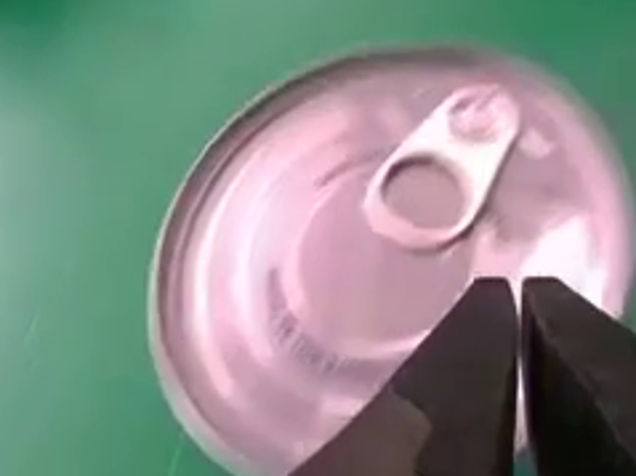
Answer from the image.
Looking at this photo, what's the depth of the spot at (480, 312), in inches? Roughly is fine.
The camera is 4 in from the spot at (480, 312).
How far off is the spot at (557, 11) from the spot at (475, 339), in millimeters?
It comes to 135 mm.
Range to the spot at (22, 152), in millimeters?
Roughly 234 mm from the viewpoint.
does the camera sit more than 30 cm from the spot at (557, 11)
No.
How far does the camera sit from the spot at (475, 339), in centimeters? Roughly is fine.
8 cm.
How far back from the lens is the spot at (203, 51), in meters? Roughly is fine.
0.23 m, roughly.
